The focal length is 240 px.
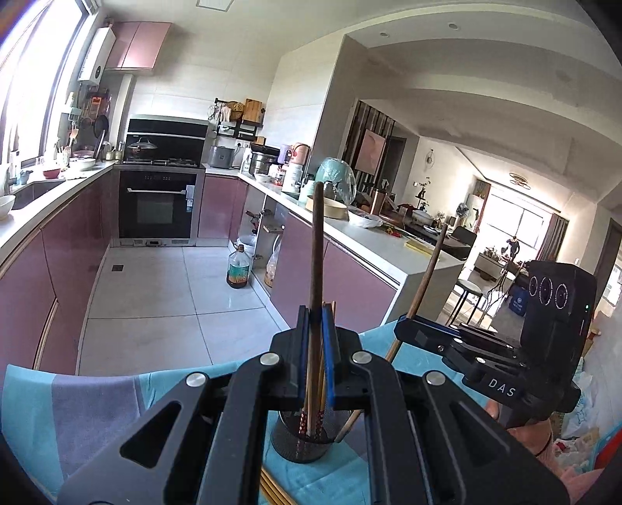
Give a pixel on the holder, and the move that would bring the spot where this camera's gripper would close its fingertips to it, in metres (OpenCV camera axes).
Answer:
[295, 443], offset (-0.020, 0.175, 0.066)

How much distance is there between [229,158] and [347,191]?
1222mm

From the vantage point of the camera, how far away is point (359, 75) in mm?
1575

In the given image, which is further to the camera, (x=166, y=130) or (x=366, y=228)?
(x=166, y=130)

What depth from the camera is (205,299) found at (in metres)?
1.56

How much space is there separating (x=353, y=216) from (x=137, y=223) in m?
1.93

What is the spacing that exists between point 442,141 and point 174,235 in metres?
4.60

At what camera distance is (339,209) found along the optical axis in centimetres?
117.0

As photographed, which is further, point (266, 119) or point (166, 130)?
point (266, 119)

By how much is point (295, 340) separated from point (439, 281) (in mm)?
1008

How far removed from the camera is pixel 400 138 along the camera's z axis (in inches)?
153.26

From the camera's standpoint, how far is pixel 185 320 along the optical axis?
130.4cm

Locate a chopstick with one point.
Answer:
(317, 248)

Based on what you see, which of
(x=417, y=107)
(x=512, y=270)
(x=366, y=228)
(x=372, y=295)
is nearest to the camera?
(x=372, y=295)

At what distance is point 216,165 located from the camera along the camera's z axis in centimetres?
205.5

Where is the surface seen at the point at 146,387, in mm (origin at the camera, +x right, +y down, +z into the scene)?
(-242, 199, 239)

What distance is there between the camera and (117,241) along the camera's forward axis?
1.69m

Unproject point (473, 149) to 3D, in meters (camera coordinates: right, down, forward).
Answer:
(2.799, -1.769, 3.217)

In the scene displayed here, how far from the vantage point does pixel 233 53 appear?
73.60 inches
